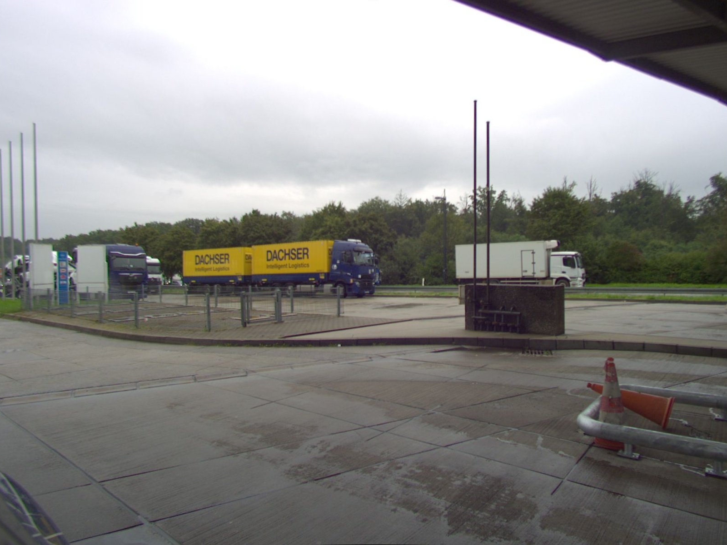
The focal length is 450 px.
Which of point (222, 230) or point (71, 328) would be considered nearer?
point (71, 328)

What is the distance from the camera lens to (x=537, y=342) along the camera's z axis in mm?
8994

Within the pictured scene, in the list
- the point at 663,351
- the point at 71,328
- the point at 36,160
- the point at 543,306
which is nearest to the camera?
the point at 663,351

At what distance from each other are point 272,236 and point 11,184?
35.2 metres

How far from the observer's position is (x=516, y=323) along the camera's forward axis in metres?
9.96

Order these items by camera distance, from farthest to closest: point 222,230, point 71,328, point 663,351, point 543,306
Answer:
point 222,230 > point 71,328 > point 543,306 > point 663,351

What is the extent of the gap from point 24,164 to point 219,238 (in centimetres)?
3592

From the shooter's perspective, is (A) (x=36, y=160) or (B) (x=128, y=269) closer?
(A) (x=36, y=160)

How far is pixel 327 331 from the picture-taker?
10.8 m

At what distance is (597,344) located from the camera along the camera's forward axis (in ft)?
28.3

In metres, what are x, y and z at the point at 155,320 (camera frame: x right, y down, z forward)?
(-6.45, 1.46, 14.26)

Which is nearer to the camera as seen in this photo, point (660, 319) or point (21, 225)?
point (660, 319)

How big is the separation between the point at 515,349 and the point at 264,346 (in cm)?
521

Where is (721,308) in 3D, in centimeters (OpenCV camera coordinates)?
(1455, 143, 1804)

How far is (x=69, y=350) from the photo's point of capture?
33.1 ft

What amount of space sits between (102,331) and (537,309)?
36.5 ft

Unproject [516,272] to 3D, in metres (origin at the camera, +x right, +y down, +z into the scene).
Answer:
(12.33, -0.01, 36.09)

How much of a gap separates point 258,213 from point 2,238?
3710cm

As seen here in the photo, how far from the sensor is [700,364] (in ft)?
23.0

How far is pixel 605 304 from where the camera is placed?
69.2 ft

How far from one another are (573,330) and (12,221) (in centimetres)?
3279

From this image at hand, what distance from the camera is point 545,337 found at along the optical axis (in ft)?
30.6

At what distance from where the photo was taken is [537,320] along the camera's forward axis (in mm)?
9664
